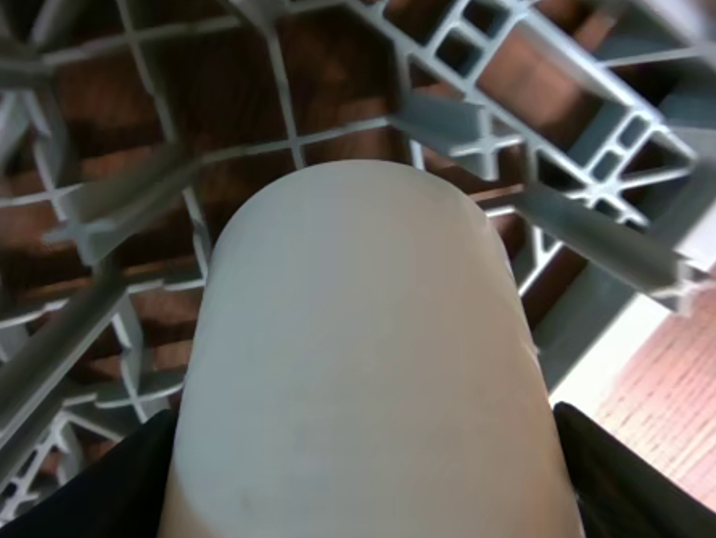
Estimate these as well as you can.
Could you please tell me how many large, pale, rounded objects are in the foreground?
There is one large, pale, rounded object in the foreground.
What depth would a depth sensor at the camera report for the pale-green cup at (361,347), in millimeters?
Its depth is about 73 millimetres.
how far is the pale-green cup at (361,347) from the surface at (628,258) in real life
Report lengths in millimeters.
About 79 millimetres, straight-line.
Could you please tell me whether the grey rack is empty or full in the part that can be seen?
The visible part of the grey rack looks empty.
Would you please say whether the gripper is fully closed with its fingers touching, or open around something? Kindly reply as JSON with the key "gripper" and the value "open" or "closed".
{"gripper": "open"}
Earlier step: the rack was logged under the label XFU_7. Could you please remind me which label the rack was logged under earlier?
The rack was logged under the label XFU_7.
